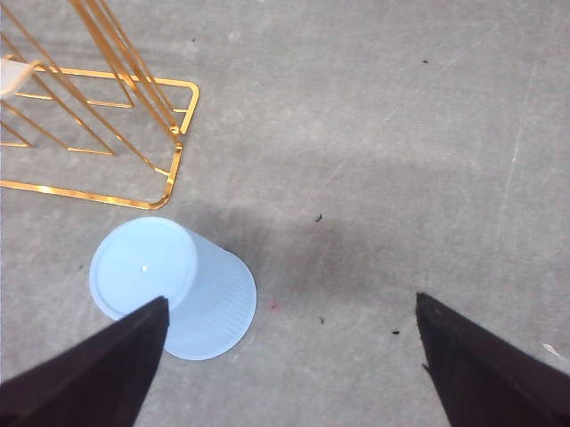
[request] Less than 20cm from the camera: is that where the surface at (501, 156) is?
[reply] no
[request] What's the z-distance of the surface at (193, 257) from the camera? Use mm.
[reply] Somewhere near 209mm.
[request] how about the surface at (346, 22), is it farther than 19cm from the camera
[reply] yes
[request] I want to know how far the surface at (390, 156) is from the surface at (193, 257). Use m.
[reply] roughly 0.201m
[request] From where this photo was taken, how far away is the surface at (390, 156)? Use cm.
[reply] 34.1cm or so.
